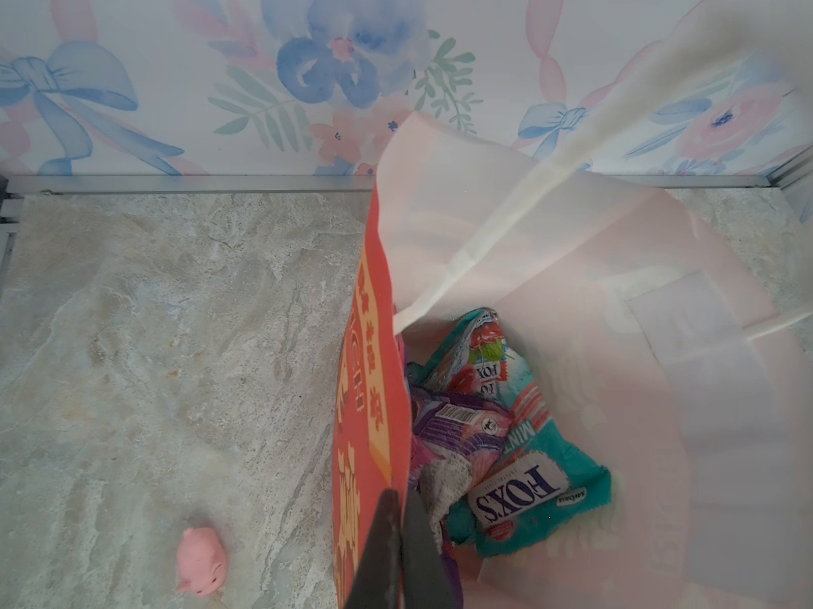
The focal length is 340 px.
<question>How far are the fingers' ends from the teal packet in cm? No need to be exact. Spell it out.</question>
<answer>Sixteen centimetres</answer>
